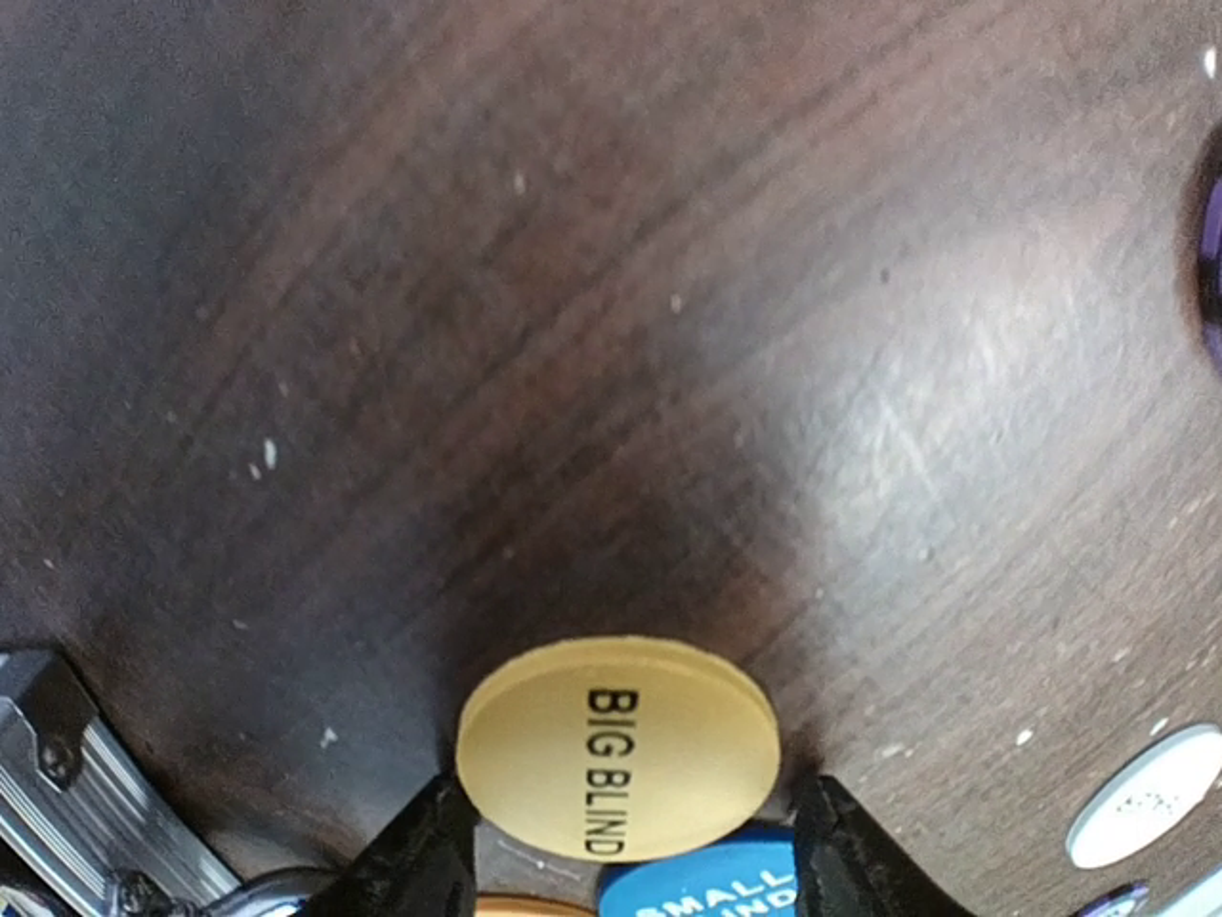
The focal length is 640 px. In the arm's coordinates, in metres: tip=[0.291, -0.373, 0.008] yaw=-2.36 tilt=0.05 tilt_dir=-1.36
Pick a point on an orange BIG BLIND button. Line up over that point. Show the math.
Orange BIG BLIND button: pixel (615, 747)
Going straight down, the gripper lands at: (634, 811)
Error right in the image ≈ -0.004 m
Error up in the image ≈ 0.019 m
Image right, in the arm's axes = (cos(yaw), sin(yaw)) = (cos(-2.36), sin(-2.36)) = (-0.710, -0.704)
Image up, in the arm's axes = (-sin(yaw), cos(yaw)) = (0.704, -0.710)
Move = error right · image right + error up · image up = -0.004 · (-0.710, -0.704) + 0.019 · (0.704, -0.710) = (0.016, -0.011) m
Goal = tip + move = (0.291, -0.373) + (0.016, -0.011) = (0.307, -0.384) m
Length of the move = √(0.016² + (-0.011)²) = 0.019 m
Lined up before the move (within 0.02 m)? 0.019 < 0.02, so yes
